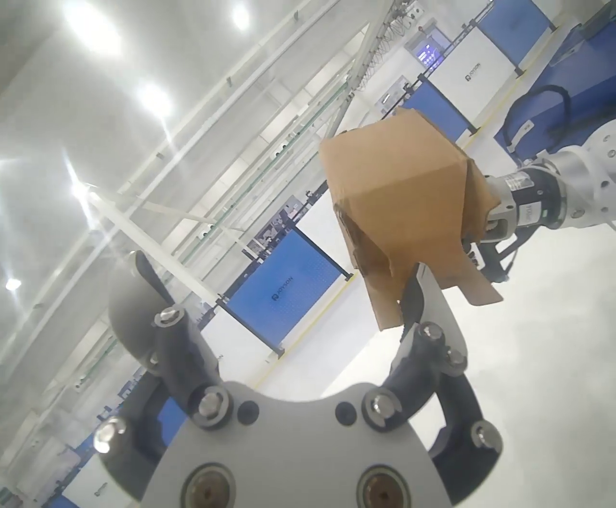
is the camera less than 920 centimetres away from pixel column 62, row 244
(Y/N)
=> Y
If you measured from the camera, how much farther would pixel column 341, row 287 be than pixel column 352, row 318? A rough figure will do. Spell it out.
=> eighty-seven centimetres
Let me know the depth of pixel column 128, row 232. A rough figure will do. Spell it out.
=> three hundred seventy centimetres
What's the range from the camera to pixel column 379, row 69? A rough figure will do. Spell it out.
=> five hundred fourteen centimetres
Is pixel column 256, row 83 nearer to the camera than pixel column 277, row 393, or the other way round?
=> pixel column 277, row 393
